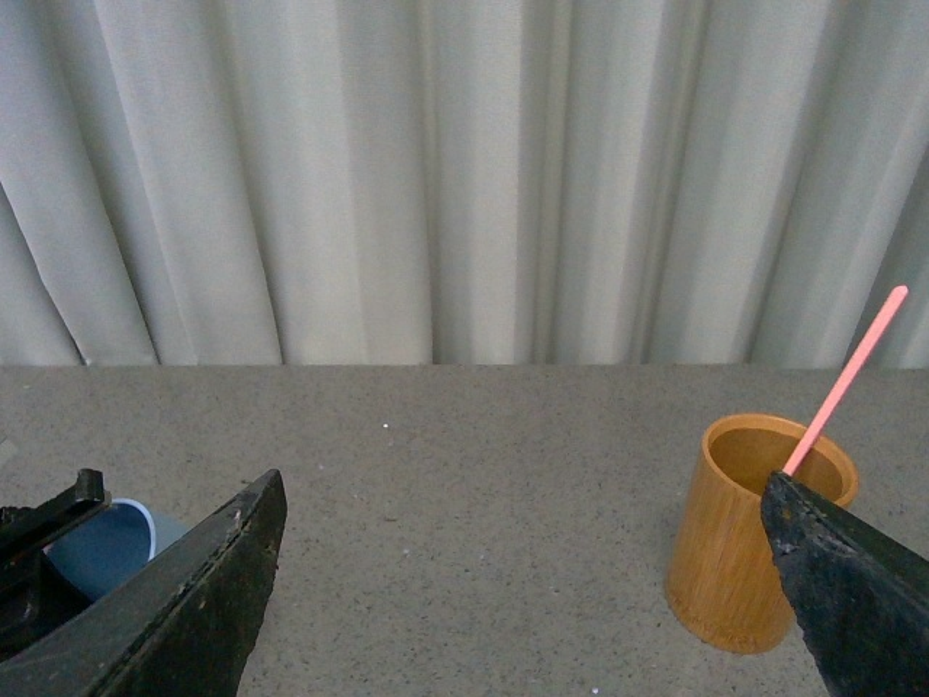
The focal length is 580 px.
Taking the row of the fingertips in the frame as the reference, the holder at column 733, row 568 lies below it.
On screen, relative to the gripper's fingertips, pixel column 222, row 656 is lower.
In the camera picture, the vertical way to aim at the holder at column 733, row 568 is down.
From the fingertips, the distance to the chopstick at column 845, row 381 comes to 31.4 cm.
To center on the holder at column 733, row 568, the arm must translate right.
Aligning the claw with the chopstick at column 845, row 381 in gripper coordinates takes 21.2 cm right and 10.9 cm down.
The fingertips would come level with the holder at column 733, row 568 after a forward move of 14.9 cm.
